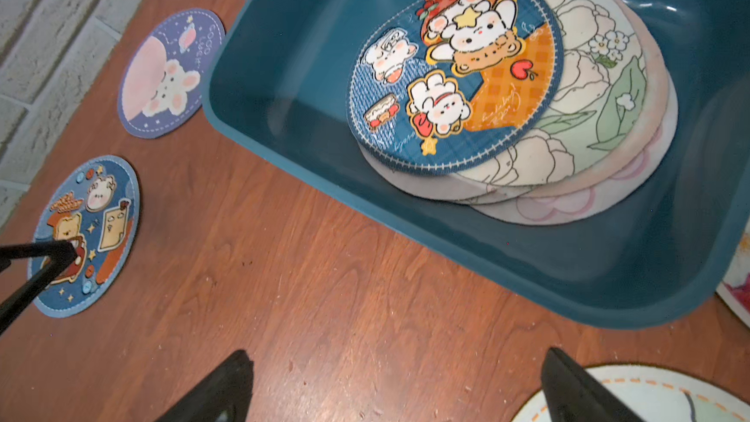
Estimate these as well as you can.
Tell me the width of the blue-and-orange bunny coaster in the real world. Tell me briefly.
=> Close to 17.8 cm.
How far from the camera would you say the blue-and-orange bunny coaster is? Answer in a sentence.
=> It's 23.5 cm away.
